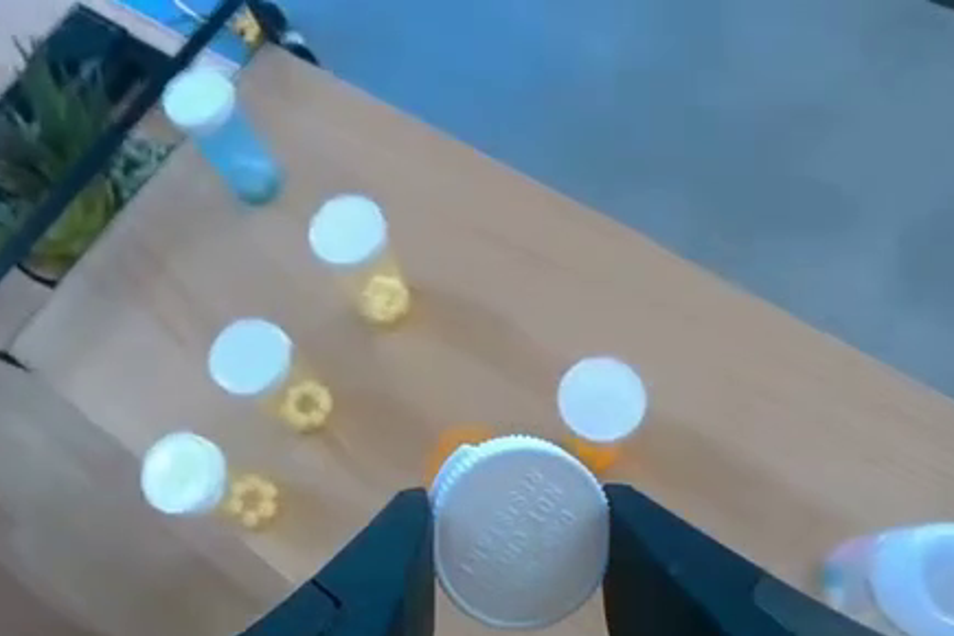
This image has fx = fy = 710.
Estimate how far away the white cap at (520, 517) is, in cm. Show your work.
True size: about 2.7 cm
Edges: (520, 437), (520, 628)
Size in pixels = 628 - 437 = 191 px
Distance from the camera = focal length * true size / size in pixels = 710 * 2.7 / 191 = 10.0 cm
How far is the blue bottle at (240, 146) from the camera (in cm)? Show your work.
True size: about 6.2 cm
Edges: (180, 75), (277, 189)
Size in pixels = sqrt((277 - 180)^2 + (189 - 75)^2) = 150 px
Distance from the camera = focal length * true size / size in pixels = 710 * 6.2 / 150 = 29.3 cm
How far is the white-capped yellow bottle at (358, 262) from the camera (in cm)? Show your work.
True size: about 2.1 cm
Edges: (333, 271), (391, 251)
Size in pixels = sqrt((391 - 333)^2 + (271 - 251)^2) = 61 px
Distance from the camera = focal length * true size / size in pixels = 710 * 2.1 / 61 = 24.4 cm
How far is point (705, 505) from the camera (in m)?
0.259
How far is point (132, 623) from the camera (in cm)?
42.7
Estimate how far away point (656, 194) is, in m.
1.368
